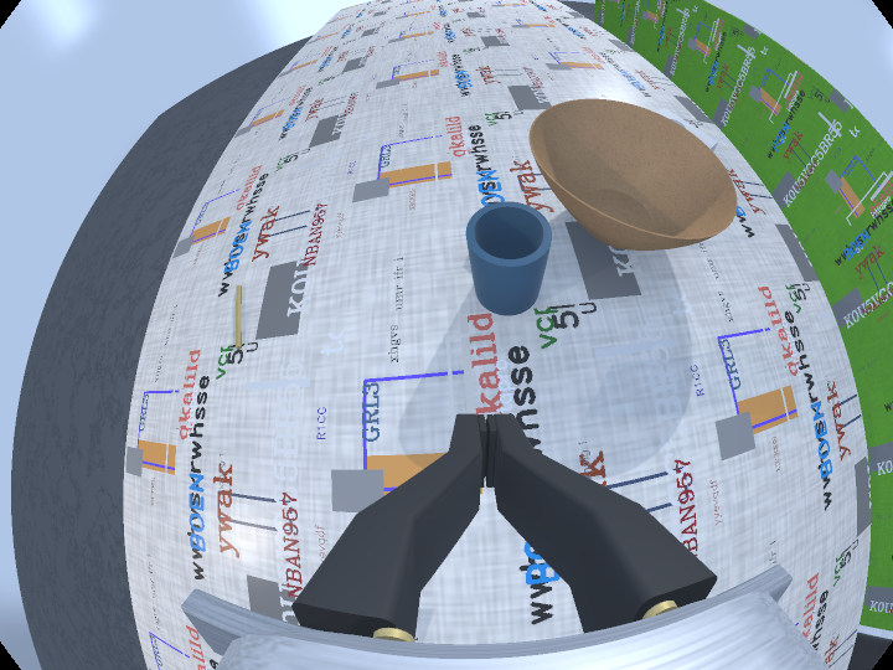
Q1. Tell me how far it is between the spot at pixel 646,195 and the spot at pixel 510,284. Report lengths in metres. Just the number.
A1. 0.156

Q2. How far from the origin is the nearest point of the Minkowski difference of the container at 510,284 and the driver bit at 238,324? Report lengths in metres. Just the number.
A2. 0.172

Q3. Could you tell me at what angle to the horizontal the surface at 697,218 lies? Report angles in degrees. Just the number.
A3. 56

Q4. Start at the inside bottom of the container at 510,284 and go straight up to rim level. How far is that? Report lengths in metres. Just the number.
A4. 0.050

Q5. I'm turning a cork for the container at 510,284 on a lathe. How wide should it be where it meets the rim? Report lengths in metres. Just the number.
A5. 0.035

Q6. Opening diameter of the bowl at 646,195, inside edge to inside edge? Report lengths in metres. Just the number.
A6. 0.137

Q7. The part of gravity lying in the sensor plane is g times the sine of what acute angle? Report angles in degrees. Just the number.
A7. 25

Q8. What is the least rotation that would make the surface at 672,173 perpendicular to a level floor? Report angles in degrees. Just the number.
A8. 34

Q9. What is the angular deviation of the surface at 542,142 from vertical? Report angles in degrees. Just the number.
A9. 27

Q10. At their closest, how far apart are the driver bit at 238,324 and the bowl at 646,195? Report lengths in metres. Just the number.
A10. 0.230

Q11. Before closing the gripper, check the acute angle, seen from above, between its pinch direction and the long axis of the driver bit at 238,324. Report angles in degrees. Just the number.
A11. 70

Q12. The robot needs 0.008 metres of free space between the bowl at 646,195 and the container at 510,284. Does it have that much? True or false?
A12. true

